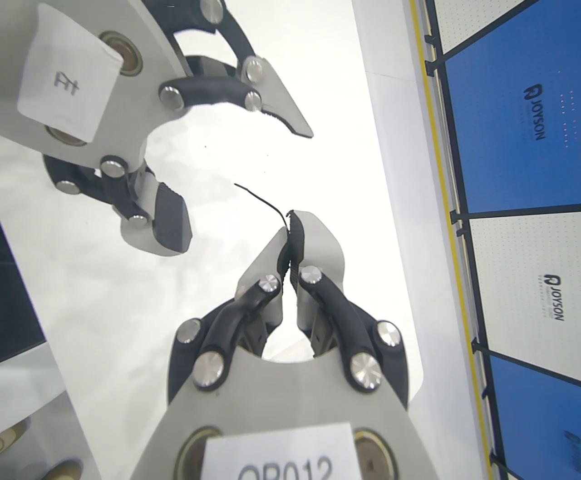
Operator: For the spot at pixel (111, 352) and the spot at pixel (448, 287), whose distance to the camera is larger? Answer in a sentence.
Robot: The spot at pixel (448, 287) sits farther back.
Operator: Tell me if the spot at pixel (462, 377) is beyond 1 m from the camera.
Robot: yes
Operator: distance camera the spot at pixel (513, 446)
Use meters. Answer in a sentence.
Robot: It's roughly 1.81 m from the lens.
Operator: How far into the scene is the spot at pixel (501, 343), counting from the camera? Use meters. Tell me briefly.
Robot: Estimated at 1.77 m.
